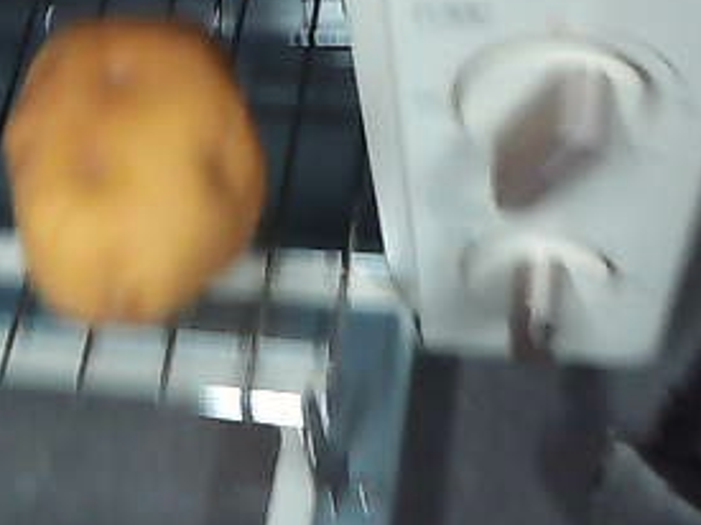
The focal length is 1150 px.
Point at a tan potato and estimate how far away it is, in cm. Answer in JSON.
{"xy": [131, 138], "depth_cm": 26.5}
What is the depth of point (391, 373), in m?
0.333
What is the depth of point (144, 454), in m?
0.377
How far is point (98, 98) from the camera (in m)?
0.271
